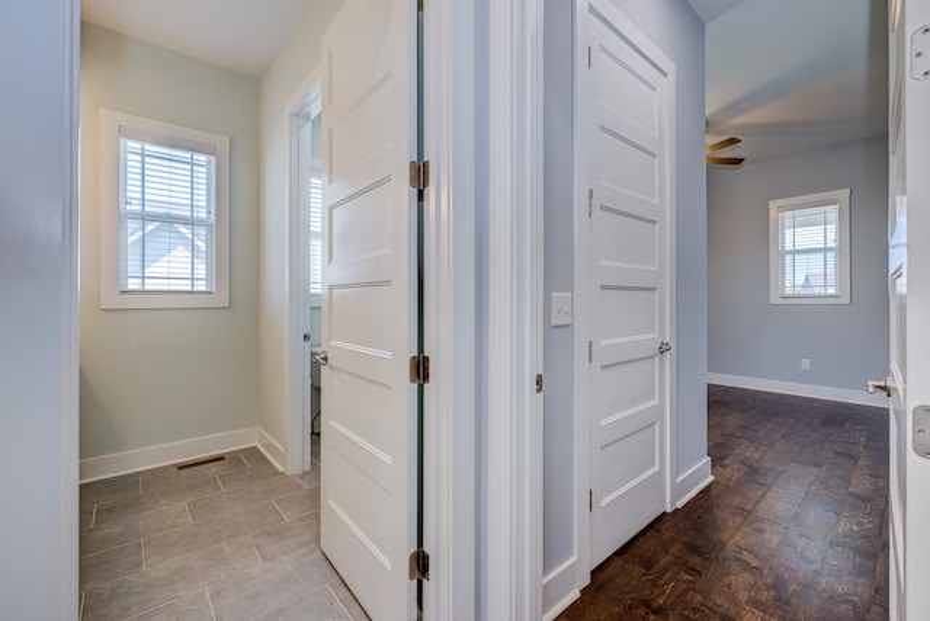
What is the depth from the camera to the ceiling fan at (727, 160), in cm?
378.3
